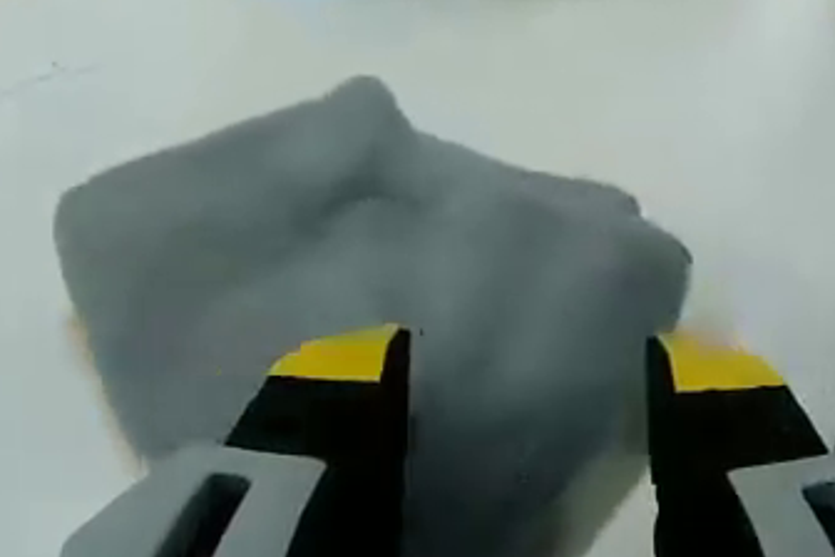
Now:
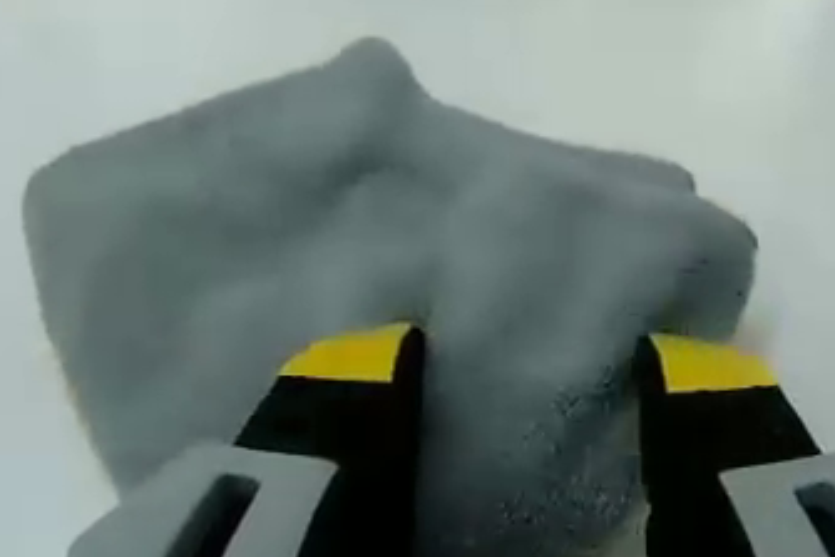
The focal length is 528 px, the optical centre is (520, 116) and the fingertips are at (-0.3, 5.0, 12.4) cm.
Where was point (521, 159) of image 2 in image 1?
[496, 186]
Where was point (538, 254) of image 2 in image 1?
[511, 273]
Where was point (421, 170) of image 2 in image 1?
[408, 197]
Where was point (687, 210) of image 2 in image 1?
[631, 231]
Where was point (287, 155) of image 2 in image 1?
[288, 183]
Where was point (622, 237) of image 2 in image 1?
[579, 257]
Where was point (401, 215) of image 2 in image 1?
[390, 238]
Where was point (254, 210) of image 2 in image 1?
[259, 229]
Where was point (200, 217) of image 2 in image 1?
[214, 236]
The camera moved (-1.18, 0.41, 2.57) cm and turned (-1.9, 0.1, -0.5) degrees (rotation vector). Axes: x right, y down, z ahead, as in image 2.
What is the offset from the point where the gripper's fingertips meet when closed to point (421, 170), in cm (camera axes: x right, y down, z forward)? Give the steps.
In image 1: (408, 197)
Lens distortion: too large to triangulate
Depth by eye ≈ 16.0 cm
Right of the camera = (x - centre x) × depth / focal length = (421 - 520) × 16.0 / 528 = -3.0 cm
Down from the camera = (y - centre y) × depth / focal length = (170 - 116) × 16.0 / 528 = 1.6 cm
Offset = (right, down, depth) - fingertips = (-3.0, 1.6, 16.0) - (-0.3, 5.0, 12.4) = (-2.7, -3.4, 3.6) cm
If I closed now, would that point be between the fingertips? no
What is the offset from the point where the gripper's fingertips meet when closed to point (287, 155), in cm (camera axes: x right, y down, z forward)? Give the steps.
In image 1: (288, 183)
Lens distortion: too large to triangulate
Depth by eye ≈ 15.5 cm
Right of the camera ≈ -7.4 cm
Down from the camera ≈ 1.2 cm
Offset = (right, down, depth) - fingertips = (-7.4, 1.2, 15.5) - (-0.3, 5.0, 12.4) = (-7.1, -3.8, 3.1) cm
If I closed now, would that point be between the fingertips? no
